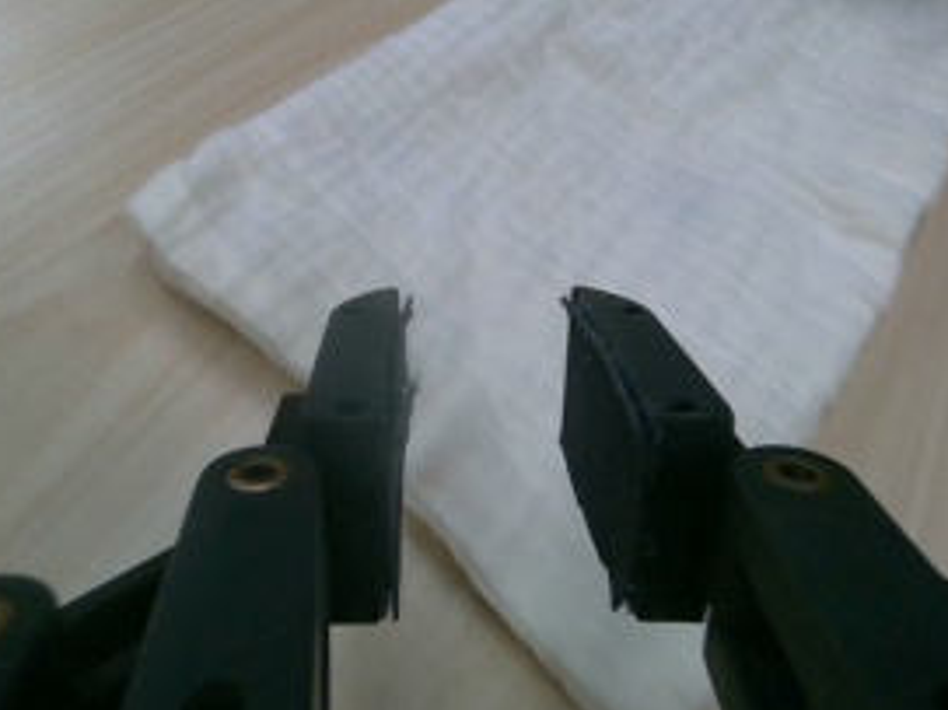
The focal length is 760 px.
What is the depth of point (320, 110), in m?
0.205
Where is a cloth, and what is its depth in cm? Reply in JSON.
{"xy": [652, 127], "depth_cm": 21.7}
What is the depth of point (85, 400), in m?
0.152
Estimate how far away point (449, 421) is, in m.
0.159
